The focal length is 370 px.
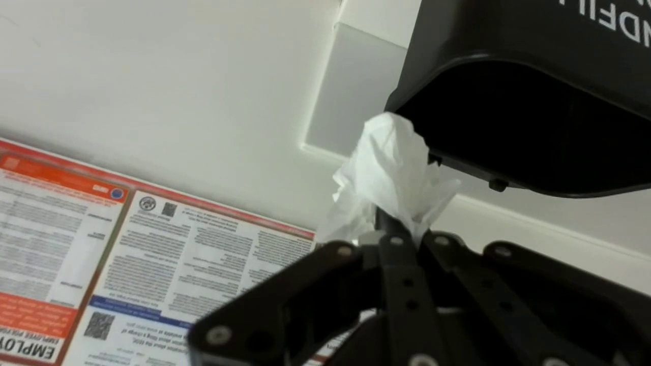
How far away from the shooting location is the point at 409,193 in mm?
158

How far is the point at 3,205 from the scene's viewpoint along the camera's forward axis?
0.315 m

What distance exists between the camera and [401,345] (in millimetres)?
73

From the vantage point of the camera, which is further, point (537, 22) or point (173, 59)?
point (173, 59)

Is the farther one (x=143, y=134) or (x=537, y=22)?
(x=143, y=134)

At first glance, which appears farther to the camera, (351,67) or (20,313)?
(351,67)

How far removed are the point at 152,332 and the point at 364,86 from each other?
1.028ft

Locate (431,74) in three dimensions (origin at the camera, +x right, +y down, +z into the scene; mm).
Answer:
(56, -59, 202)

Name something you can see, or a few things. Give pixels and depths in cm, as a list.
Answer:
- crumpled paper [392,162]: 16.2 cm

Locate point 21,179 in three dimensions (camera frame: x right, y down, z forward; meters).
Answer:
(-0.266, -0.004, 0.323)

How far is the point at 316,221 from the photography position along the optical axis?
0.371m

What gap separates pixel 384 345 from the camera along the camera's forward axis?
82 millimetres

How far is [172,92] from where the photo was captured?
14.53 inches

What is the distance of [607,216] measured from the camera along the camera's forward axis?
436 millimetres

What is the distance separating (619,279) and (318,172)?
14.57 inches

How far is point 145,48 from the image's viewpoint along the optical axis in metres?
0.373

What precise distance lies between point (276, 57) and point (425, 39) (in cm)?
20.0

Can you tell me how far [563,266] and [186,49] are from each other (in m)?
0.381
